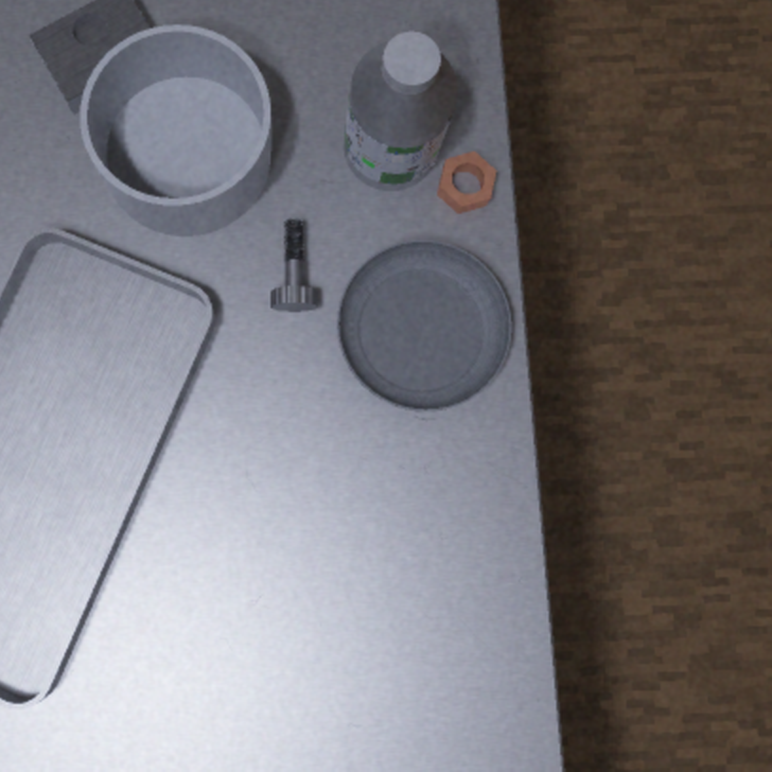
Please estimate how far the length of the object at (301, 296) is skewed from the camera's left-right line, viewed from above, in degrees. 89
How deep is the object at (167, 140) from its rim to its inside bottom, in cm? 6
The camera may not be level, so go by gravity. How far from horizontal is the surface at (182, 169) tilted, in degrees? 0
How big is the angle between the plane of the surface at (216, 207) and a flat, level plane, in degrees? 90
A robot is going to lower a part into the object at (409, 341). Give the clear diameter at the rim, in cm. 10
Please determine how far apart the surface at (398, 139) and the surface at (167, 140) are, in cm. 17
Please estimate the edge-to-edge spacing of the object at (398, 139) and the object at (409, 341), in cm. 4
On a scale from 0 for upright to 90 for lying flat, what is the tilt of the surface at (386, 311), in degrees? 90
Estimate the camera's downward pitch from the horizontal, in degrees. 81
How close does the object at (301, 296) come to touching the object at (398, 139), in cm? 5
